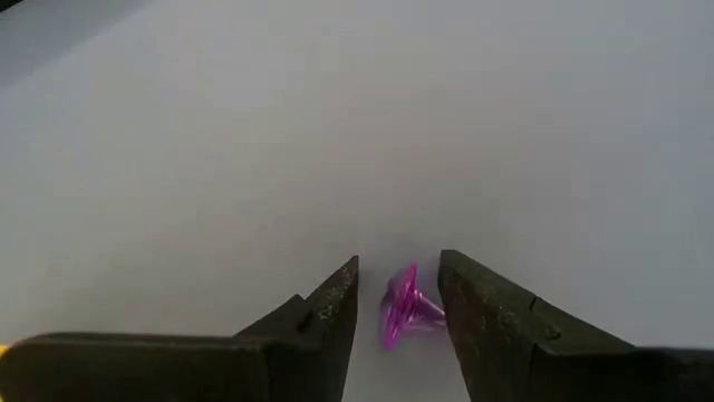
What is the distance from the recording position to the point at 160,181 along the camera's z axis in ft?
0.357

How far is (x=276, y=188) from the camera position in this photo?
0.355 ft

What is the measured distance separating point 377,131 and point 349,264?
1.65 inches

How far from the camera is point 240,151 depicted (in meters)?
0.110

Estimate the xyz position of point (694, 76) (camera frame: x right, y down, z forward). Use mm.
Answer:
(105, -40, 113)

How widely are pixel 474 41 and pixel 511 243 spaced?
0.213ft

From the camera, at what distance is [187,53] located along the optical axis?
0.115 meters

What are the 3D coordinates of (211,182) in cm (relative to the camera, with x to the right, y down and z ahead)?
(-4.5, -0.7, 10.9)

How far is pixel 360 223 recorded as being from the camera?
0.106m

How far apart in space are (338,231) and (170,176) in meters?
0.054

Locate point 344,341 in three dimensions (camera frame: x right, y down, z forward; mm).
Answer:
(-3, 29, 76)

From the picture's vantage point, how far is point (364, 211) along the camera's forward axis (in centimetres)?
10.7

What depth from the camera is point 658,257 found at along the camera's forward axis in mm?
104

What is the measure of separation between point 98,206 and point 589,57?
159 millimetres

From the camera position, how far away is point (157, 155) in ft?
0.361

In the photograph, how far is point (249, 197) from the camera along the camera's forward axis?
0.108 meters

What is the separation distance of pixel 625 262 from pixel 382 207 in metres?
0.072

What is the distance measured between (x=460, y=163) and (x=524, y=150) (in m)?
0.020
